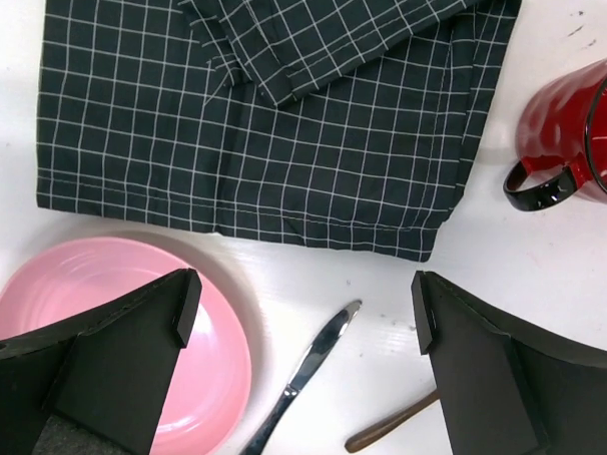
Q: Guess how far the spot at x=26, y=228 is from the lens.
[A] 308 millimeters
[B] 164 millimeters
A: [A]
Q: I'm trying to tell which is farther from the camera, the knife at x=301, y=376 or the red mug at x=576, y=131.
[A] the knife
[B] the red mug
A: [A]
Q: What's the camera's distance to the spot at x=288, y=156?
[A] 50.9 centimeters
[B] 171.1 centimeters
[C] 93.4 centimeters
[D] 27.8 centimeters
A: [D]
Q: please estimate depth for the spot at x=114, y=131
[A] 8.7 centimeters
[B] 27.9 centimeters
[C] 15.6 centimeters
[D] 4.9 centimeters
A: [B]
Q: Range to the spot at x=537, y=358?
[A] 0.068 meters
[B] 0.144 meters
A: [A]
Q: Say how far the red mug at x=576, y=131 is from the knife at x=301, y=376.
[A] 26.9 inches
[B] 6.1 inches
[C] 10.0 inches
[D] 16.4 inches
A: [C]
